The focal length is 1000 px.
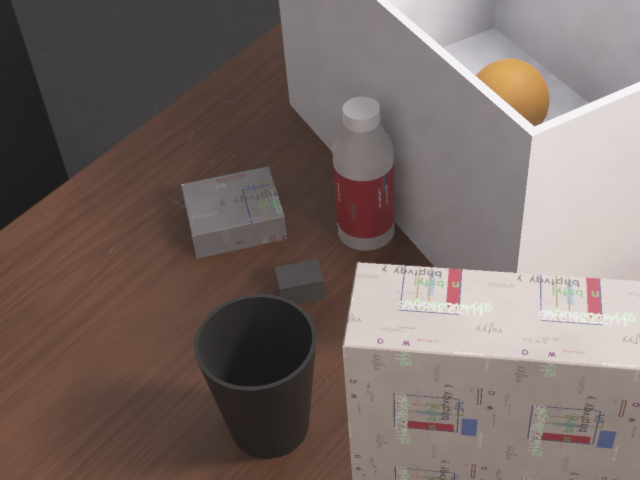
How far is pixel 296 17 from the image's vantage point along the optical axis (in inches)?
36.65

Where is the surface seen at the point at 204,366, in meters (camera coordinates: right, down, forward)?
(-0.078, 0.086, 0.677)

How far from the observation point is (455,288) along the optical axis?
0.517m

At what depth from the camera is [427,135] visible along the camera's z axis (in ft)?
2.560

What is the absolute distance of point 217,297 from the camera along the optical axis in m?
0.859

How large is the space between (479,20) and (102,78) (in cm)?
175.7

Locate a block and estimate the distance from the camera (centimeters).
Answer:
(300, 282), 83.3 centimeters

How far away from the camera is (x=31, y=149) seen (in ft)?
6.847

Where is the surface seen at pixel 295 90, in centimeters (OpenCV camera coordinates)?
(-2.5, -15.1, 101.1)

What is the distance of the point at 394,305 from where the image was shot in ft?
1.677

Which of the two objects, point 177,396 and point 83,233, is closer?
point 177,396

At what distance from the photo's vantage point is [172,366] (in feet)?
2.655

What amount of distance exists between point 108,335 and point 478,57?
0.503 meters

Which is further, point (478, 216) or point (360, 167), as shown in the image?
point (360, 167)

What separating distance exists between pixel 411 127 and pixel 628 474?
1.158ft

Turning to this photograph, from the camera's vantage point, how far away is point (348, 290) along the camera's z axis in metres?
0.855

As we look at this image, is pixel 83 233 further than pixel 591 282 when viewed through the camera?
Yes

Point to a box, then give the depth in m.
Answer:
(234, 212), 0.889 m

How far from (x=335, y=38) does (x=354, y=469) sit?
0.424 meters
